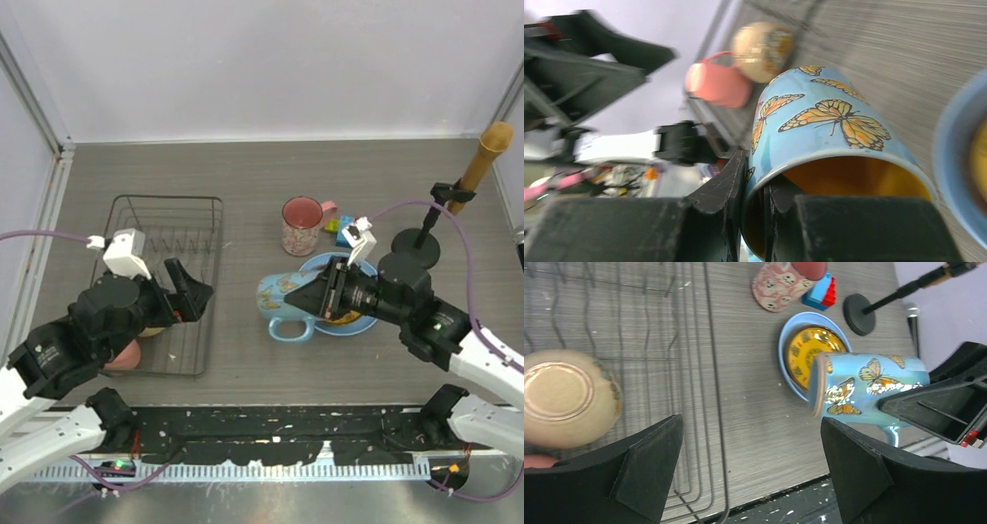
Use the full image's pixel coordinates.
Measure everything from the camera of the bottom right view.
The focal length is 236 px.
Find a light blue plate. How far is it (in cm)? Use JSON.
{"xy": [791, 327], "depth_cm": 46.1}
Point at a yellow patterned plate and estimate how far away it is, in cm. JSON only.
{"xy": [808, 349], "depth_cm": 48.3}
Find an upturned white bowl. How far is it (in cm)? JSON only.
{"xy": [565, 398], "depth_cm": 22.7}
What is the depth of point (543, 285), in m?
0.30
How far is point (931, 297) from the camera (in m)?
0.69
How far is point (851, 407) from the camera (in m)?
0.25
